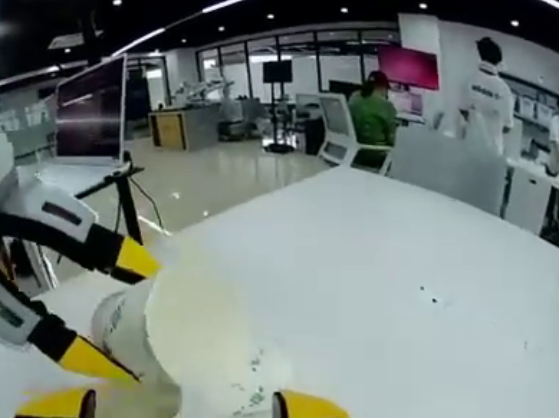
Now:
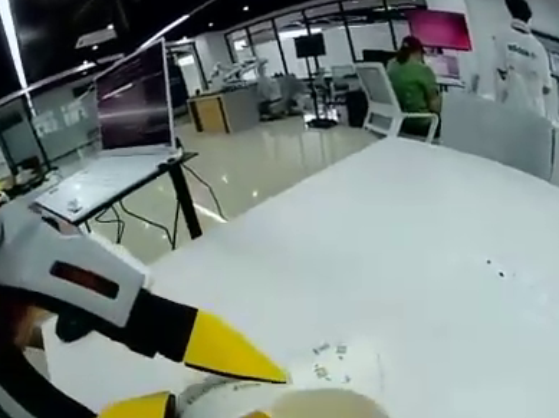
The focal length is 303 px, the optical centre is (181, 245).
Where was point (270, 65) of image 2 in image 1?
[236, 87]
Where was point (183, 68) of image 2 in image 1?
[149, 81]
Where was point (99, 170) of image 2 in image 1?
[52, 175]
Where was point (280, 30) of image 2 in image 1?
[252, 54]
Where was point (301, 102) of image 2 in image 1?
[260, 126]
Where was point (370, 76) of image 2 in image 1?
[331, 107]
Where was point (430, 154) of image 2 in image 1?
[377, 185]
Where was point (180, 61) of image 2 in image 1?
[148, 73]
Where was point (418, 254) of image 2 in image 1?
[350, 279]
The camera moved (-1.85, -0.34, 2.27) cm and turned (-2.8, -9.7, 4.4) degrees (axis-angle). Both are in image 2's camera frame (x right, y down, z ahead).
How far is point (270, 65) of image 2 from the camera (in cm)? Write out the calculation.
Match in image 1: (236, 87)
Lens distortion: too large to triangulate
Depth by eye ≈ 469.8 cm
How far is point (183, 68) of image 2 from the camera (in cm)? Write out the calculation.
Match in image 1: (149, 81)
Lens distortion: too large to triangulate
Depth by eye ≈ 527.7 cm
